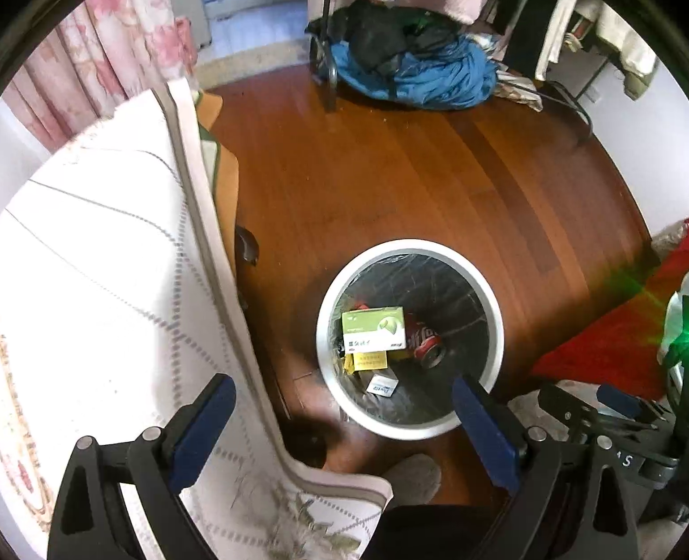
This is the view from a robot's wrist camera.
relative depth point (352, 339) wrt point (164, 289):
232 mm
point (156, 343) depth value:
136 mm
measured distance point (212, 218) to point (345, 439):
507 mm
depth reading for point (345, 439):
518 mm
